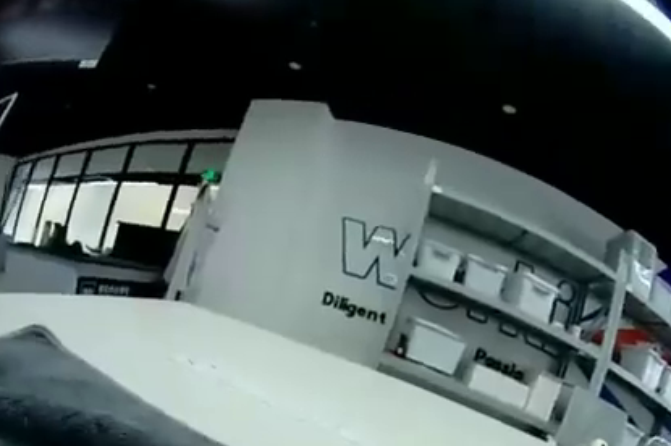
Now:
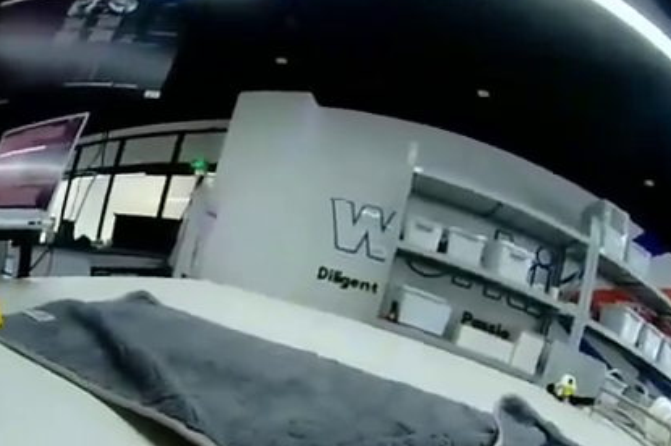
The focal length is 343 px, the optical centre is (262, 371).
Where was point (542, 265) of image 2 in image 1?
[563, 301]
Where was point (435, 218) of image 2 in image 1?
[453, 245]
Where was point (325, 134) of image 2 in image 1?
[339, 149]
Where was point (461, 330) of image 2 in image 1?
[474, 369]
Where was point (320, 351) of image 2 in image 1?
[273, 440]
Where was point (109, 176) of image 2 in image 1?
[115, 183]
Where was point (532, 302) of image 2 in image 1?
[551, 341]
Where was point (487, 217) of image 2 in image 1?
[508, 245]
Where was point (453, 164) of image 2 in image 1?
[474, 187]
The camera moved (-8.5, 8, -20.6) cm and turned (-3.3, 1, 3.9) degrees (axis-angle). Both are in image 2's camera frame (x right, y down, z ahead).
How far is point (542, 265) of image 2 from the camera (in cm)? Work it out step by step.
Same point in image 1: (563, 301)
Lens distortion: too large to triangulate
Depth ≈ 209.9 cm
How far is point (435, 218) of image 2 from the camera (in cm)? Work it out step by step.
Same point in image 1: (453, 245)
Lens distortion: too large to triangulate
Depth ≈ 237.6 cm
